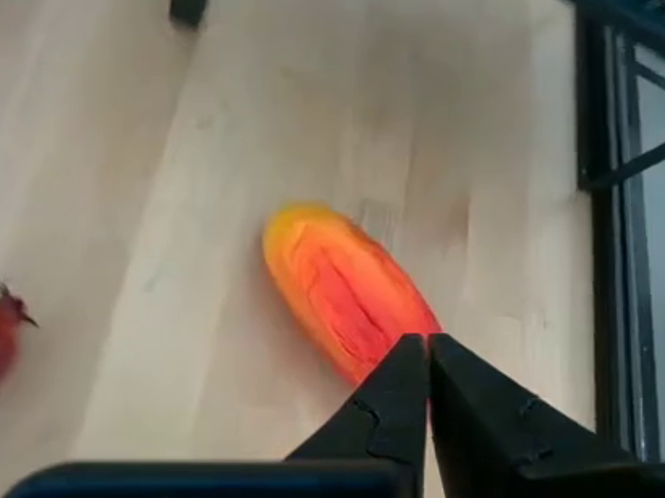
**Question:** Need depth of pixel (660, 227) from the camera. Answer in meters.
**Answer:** 1.78 meters

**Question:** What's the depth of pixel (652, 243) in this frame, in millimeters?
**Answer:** 1729 millimeters

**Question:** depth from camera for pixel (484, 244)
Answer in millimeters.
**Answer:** 338 millimeters

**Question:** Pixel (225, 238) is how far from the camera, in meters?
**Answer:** 0.27 meters

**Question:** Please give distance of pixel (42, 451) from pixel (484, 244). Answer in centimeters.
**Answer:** 26 centimeters

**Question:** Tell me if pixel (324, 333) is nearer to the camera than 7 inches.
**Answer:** no

